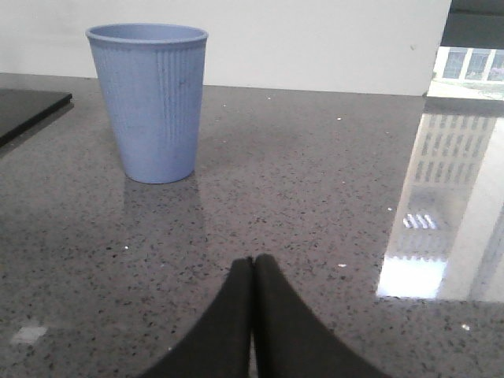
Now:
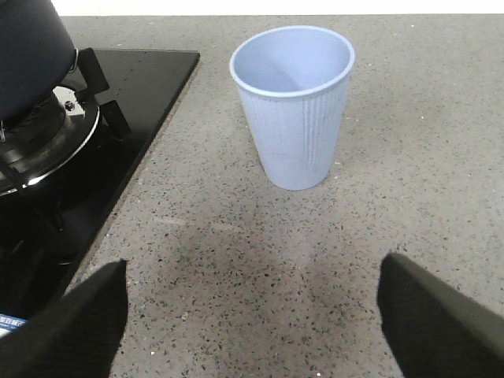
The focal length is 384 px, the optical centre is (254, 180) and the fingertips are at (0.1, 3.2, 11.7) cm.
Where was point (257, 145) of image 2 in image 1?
[113, 120]
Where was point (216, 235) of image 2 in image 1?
[52, 218]
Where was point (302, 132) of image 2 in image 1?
[158, 96]
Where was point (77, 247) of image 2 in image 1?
out of view
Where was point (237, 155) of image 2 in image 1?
[95, 160]
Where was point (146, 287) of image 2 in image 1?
out of view
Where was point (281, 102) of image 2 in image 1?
[134, 51]
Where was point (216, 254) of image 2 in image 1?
[48, 234]
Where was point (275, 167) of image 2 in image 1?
[131, 148]
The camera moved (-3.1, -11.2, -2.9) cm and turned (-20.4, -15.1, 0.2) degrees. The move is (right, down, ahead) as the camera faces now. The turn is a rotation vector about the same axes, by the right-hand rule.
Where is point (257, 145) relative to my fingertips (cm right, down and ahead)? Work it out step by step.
Same point in image 1: (113, 120)
Lens distortion: small
Without the rotation = (113, 120) rotated by (20.4, 15.1, -0.2) degrees = (210, -26)
Disparity in y = -26 - 145 = -171 px
Pixels from centre = -26 - 180 = -206 px
Depth = (focal length * move down - pixels from centre * move ahead) / disparity = (384 * (-11.2) - (-206) * (-2.9)) / (-171) = (-4300.8 - 597.4) / (-171) = -4898.2 / (-171) = 28.6 cm
Right of the camera = (x - centre x) * depth / focal length = (257 - 254) * 28.6 / 384 = 0.2 cm
Down from the camera = (y - centre y) * depth / focal length = (145 - 180) * 28.6 / 384 = -2.6 cm
Offset = (right, down, depth) - fingertips = (0.2, -2.6, 28.6) - (0.1, 3.2, 11.7) = (0.1, -5.8, 16.9) cm
Would closing now pinch that exact spot? no
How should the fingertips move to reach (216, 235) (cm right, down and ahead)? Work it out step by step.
Same point in image 1: (52, 218)
Lens distortion: small
Without the rotation = (52, 218) rotated by (20.4, 15.1, -0.2) degrees = (165, 82)
Disparity in y = 82 - 235 = -153 px
Pixels from centre = 82 - 180 = -98 px
Depth = (focal length * move down - pixels from centre * move ahead) / disparity = (384 * (-11.2) - (-98) * (-2.9)) / (-153) = (-4300.8 - 284.2) / (-153) = -4585 / (-153) = 30.0 cm
Right of the camera = (x - centre x) * depth / focal length = (216 - 254) * 30.0 / 384 = -3.0 cm
Down from the camera = (y - centre y) * depth / focal length = (235 - 180) * 30.0 / 384 = 4.3 cm
Offset = (right, down, depth) - fingertips = (-3.0, 4.3, 30.0) - (0.1, 3.2, 11.7) = (-3.1, 1.1, 18.3) cm
Would closing now pinch that exact spot? no
